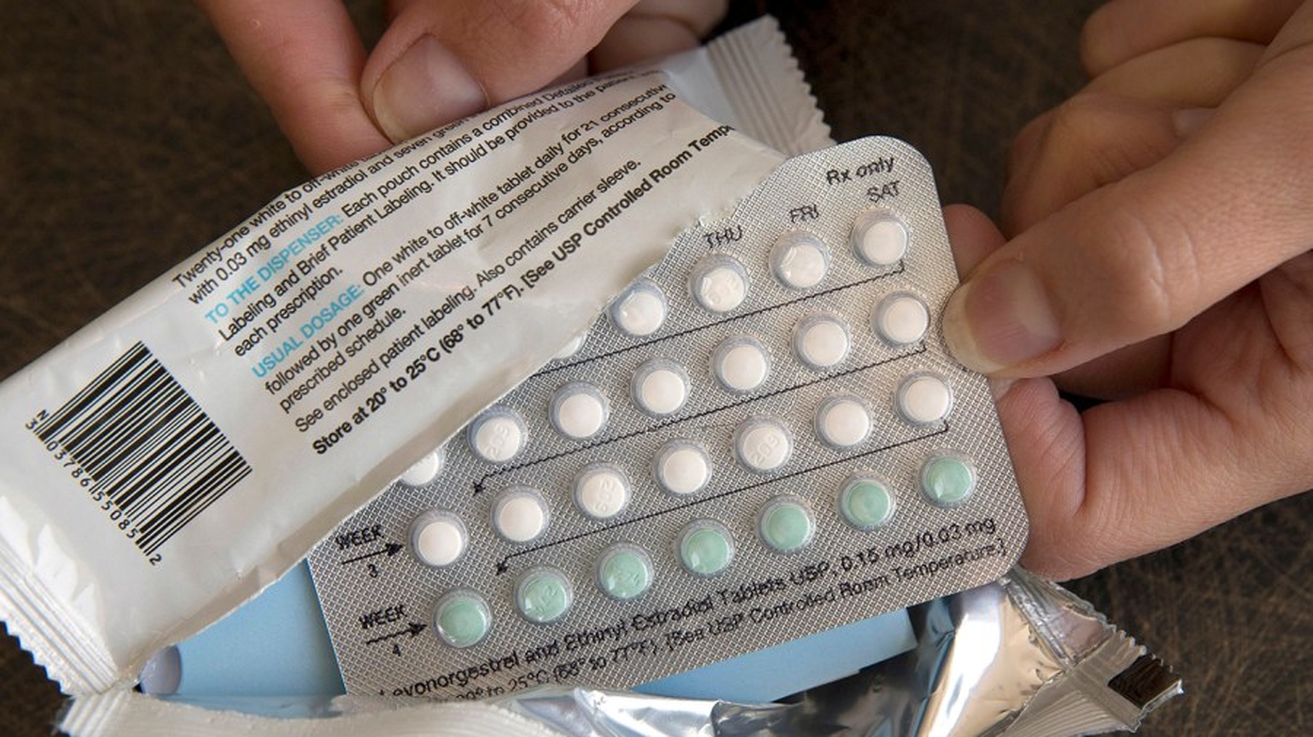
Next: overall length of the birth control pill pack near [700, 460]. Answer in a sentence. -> The longest measurement of the birth control pill pack near [700, 460] is around 0.095 meters.
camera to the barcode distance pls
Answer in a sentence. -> Seen from the camera, the barcode lies at a depth of 0.175 meters.
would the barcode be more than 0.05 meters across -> No
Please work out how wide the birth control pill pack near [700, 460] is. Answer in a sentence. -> The real-world width of the birth control pill pack near [700, 460] is close to 0.061 meters.
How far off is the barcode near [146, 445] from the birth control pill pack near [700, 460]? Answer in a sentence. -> A string stretched from the birth control pill pack near [700, 460] to the barcode near [146, 445] would measure 0.070 meters.
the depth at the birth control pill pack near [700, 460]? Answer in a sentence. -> Seen from the camera, the birth control pill pack near [700, 460] lies at a depth of 0.188 meters.
